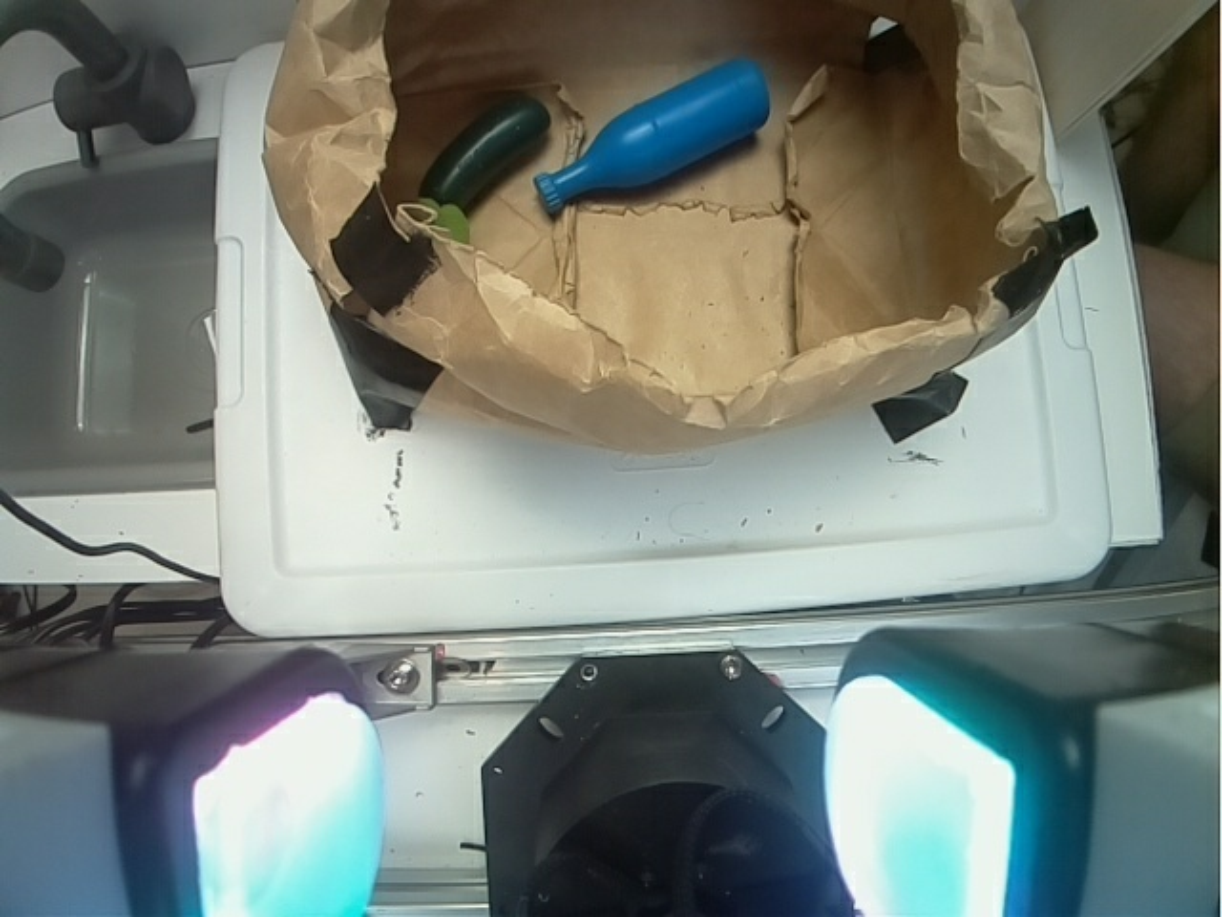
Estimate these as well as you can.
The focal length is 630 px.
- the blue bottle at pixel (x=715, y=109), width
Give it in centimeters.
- 3.2 cm
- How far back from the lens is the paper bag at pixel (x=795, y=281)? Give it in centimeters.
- 28.5 cm
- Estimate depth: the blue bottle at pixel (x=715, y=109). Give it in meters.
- 0.266 m
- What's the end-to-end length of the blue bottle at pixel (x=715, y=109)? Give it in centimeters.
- 11.0 cm
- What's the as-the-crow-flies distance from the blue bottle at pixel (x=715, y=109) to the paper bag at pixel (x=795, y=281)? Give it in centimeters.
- 8.3 cm
